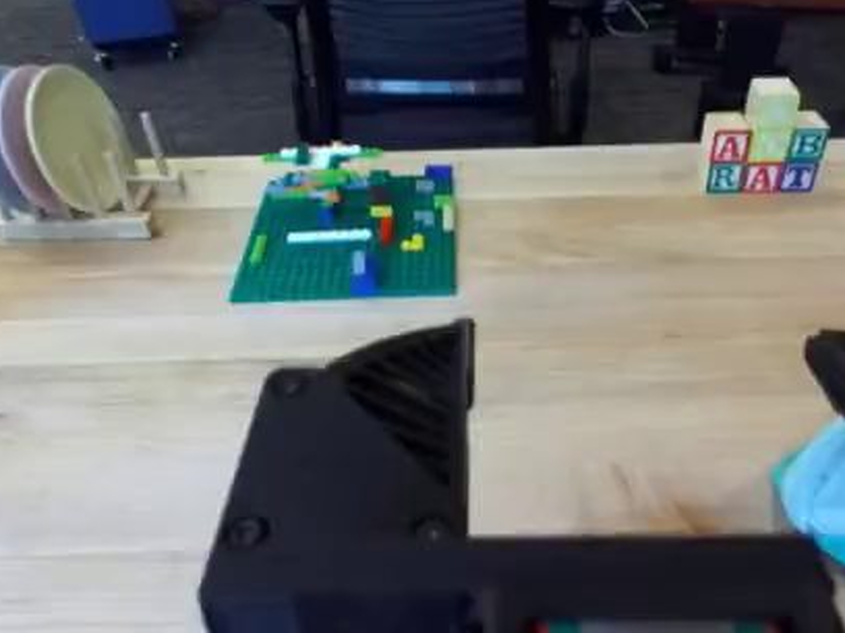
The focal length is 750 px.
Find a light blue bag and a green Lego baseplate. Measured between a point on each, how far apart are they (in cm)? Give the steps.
Light blue bag: pixel (839, 505), depth ~ 35.9 cm
Green Lego baseplate: pixel (290, 272), depth ~ 55.9 cm
Difference across the image ~ 33.0 cm
Depth difference = 55.9 - 35.9 = 20.0 cm
Straight-line distance = sqrt(difference across the image**2 + depth difference**2) = sqrt(33.0**2 + 20.0**2) = 38.6 cm
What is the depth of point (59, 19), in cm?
308.8
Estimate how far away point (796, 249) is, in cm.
57.6
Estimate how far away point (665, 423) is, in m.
0.447
